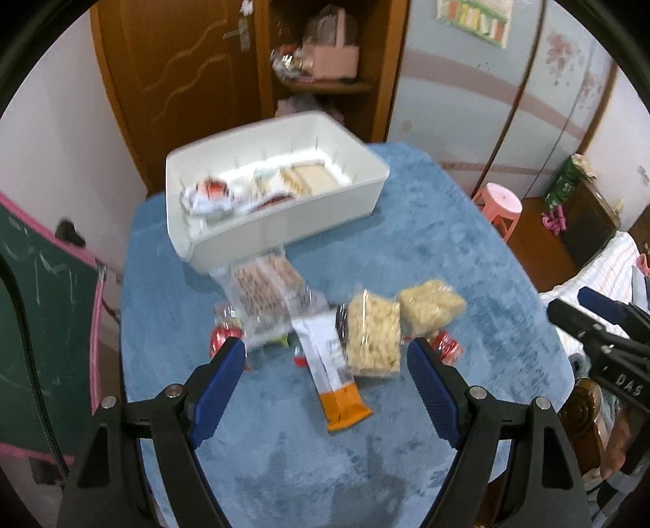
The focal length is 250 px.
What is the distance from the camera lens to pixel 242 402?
0.818 feet

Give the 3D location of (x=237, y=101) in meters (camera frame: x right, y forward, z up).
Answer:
(-0.473, 1.083, 0.968)

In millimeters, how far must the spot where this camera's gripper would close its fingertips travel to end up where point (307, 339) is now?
131

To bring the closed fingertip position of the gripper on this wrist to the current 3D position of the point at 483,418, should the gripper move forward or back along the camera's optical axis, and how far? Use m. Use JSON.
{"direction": "back", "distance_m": 0.073}

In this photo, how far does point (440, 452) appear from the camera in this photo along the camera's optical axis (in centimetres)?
21.9

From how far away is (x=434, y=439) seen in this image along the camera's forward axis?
0.228 metres

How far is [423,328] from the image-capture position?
0.274 m

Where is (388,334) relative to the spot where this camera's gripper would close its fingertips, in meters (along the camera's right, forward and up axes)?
(0.072, 0.132, -0.030)

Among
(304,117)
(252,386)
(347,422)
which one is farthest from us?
(304,117)

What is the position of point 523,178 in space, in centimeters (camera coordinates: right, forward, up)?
(147.6, 129.6, 71.9)

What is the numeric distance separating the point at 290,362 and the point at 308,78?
96.6 centimetres

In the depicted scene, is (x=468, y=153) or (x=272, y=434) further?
(x=468, y=153)

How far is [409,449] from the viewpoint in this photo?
0.734 ft

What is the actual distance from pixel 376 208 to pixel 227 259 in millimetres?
254

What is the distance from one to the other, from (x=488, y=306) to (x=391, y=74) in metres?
0.782

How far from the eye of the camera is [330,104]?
1.055 meters

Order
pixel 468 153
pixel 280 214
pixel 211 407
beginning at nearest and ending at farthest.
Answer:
pixel 211 407
pixel 280 214
pixel 468 153

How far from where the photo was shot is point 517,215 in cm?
102.6

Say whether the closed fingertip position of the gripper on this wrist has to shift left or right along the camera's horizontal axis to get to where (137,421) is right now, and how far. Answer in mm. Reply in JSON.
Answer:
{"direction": "left", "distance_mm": 63}

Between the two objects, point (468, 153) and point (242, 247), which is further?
point (468, 153)

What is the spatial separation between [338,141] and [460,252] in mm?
295

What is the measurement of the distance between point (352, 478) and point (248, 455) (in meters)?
0.119

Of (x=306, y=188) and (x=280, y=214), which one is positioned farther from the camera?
(x=306, y=188)

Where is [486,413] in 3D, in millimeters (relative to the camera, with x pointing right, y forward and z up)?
(53, 59, -45)

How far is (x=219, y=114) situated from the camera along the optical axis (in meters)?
1.115

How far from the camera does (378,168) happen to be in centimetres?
35.0

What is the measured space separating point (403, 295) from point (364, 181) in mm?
161
